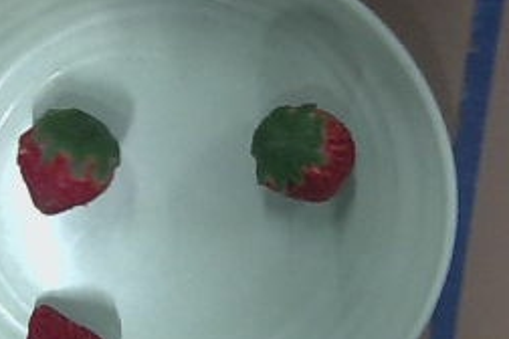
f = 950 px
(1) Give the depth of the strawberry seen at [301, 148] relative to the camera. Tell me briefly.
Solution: Somewhere near 29.2 cm.
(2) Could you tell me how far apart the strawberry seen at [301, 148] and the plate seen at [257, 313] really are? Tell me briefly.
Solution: Close to 7.8 cm.
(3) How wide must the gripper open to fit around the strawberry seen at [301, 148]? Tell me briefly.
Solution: Looks like 3.2 cm.
